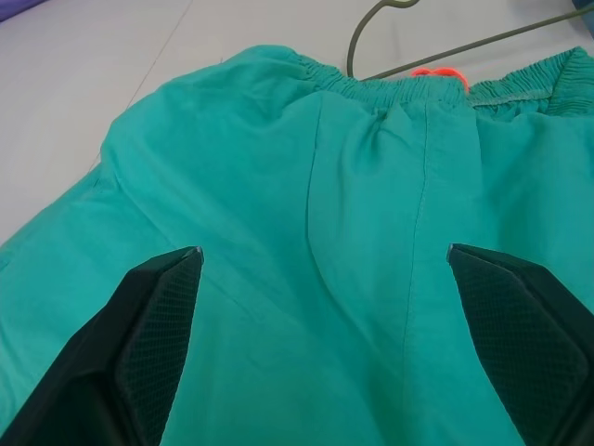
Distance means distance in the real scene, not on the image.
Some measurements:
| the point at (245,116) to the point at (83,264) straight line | 12.8 centimeters. |
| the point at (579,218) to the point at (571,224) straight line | 0.5 centimeters. |
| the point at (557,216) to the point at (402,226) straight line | 6.4 centimeters. |
